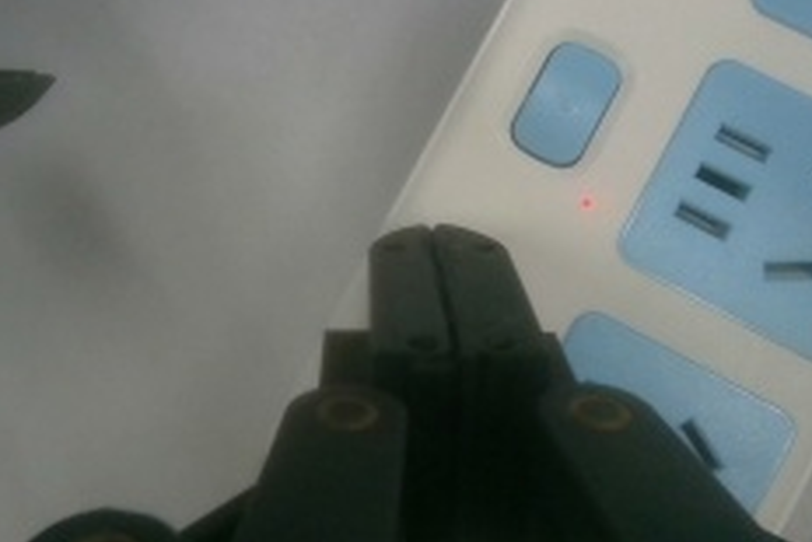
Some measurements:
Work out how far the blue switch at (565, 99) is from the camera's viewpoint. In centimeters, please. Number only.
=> 11.4
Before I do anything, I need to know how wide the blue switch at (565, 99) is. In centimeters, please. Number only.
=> 1.1
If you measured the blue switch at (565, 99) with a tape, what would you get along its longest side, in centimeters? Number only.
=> 1.8
